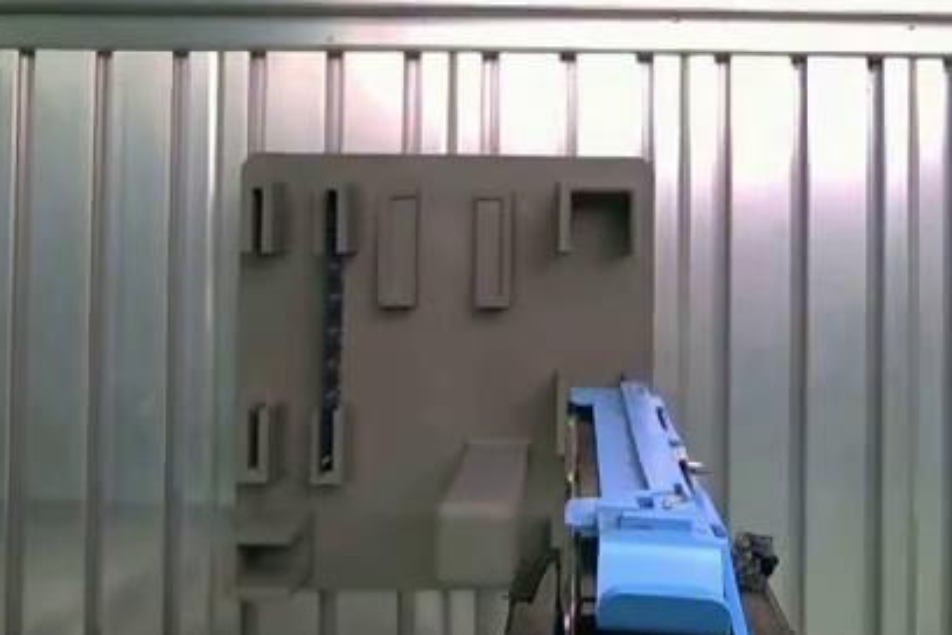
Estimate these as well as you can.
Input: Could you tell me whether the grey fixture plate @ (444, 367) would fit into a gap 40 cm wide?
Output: Yes.
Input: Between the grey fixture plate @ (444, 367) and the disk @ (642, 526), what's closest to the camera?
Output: The disk.
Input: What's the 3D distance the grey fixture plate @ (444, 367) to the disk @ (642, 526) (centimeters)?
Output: 33.2 cm.
